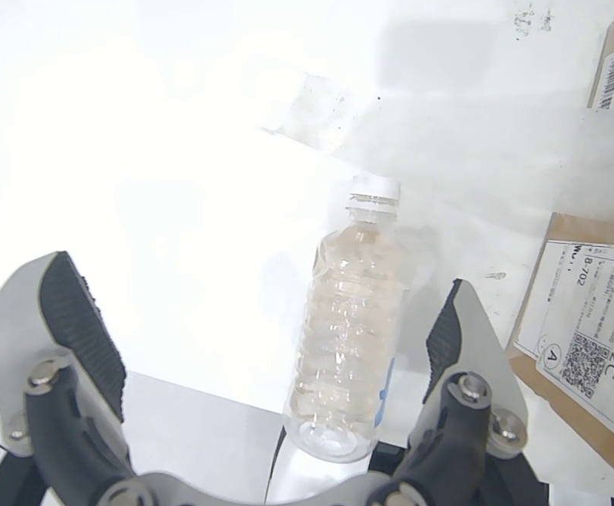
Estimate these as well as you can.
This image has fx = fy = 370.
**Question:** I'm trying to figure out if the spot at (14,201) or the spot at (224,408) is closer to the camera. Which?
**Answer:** the spot at (14,201)

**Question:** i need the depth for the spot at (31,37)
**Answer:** 10.4 inches

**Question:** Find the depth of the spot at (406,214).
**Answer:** 10.5 inches

